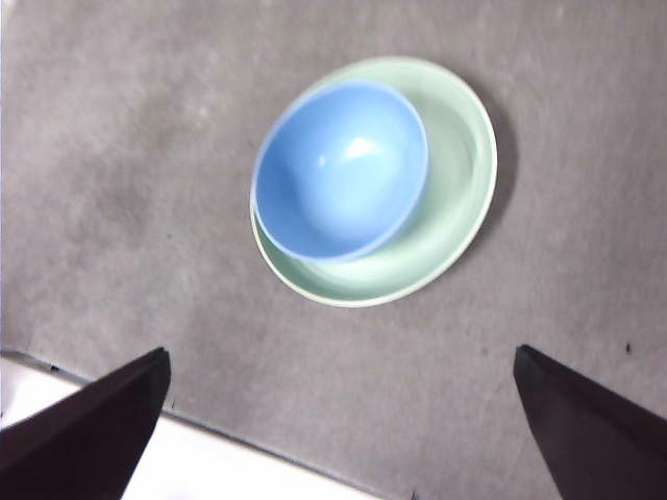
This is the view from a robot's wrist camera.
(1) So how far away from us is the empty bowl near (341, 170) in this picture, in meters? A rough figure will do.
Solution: 0.40 m
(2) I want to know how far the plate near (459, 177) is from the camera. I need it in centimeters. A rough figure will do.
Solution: 35 cm
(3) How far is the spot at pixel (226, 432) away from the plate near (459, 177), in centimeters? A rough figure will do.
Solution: 27 cm
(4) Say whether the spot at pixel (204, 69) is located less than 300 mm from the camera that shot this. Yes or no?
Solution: No
